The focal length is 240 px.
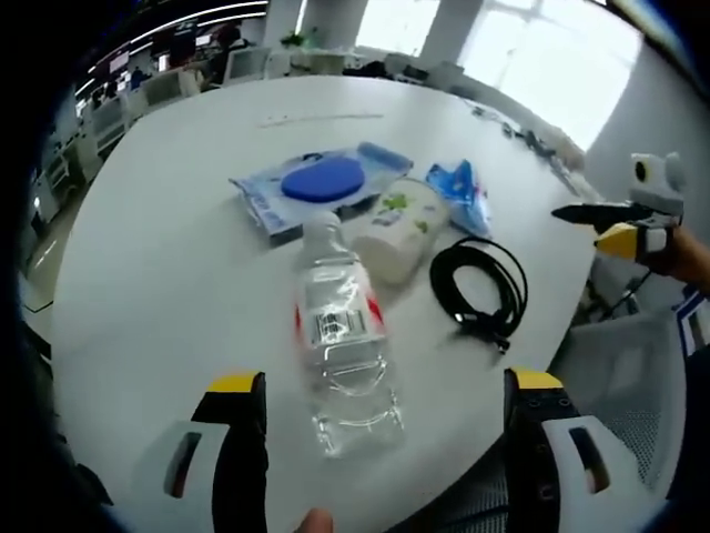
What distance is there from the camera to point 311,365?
11.5 cm

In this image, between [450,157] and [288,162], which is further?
[450,157]

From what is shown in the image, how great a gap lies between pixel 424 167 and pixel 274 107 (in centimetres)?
39.4

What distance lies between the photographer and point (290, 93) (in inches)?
19.62

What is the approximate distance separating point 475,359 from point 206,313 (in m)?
0.234

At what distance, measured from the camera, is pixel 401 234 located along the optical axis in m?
0.174

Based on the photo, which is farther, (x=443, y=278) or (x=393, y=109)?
(x=393, y=109)

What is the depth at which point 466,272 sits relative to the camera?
24.3cm

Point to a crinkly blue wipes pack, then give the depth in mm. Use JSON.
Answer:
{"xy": [322, 187], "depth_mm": 249}

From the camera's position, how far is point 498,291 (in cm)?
23.9

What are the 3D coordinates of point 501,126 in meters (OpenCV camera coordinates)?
(0.642, -0.763, 0.914)

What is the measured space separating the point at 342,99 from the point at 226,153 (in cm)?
40.2

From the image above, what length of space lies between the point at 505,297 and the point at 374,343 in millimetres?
175

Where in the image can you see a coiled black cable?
(479, 287)

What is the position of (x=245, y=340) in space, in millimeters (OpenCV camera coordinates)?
(-100, 50, 154)

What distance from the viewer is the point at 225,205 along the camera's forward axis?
220 millimetres

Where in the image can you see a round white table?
(166, 222)

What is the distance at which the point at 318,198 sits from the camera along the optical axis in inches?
9.48

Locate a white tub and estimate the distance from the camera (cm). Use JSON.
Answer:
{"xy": [396, 228], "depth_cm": 17.6}

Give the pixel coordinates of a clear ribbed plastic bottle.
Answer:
[338,344]

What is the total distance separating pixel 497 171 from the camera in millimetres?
451

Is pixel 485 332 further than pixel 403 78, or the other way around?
pixel 403 78
